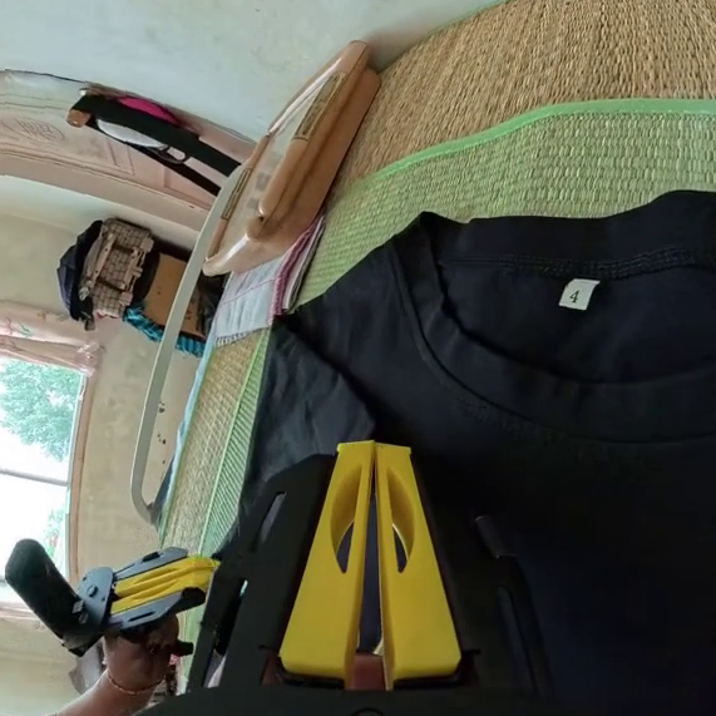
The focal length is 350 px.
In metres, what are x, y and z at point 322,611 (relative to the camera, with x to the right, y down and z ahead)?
(-0.008, 0.049, 0.057)

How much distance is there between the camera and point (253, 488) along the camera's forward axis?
316 mm

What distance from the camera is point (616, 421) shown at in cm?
9.8

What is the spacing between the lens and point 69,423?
234.2cm

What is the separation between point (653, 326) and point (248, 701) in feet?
0.490

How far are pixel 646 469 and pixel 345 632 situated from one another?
10.2 cm

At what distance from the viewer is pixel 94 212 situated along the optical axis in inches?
63.33

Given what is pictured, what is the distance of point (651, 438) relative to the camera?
8.7cm

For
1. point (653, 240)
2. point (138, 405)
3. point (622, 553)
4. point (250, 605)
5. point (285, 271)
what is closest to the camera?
point (250, 605)

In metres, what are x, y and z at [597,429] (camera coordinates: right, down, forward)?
(0.083, 0.020, 0.103)

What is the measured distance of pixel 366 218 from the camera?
320 millimetres

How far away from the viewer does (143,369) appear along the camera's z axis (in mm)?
2577

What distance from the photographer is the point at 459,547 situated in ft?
0.233

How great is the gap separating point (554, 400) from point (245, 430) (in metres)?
0.357

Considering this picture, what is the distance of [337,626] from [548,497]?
0.092m

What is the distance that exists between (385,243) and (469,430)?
0.488 ft

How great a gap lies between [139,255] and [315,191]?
1.867 meters

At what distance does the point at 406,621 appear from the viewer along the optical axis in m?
0.054

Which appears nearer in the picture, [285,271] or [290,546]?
[290,546]

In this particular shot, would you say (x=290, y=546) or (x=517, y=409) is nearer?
(x=290, y=546)

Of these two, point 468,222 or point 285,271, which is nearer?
point 468,222

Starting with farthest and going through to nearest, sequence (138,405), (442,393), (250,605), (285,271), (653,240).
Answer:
(138,405), (285,271), (442,393), (653,240), (250,605)

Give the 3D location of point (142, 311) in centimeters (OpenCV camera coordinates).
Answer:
(-130.3, -34.9, 195.2)
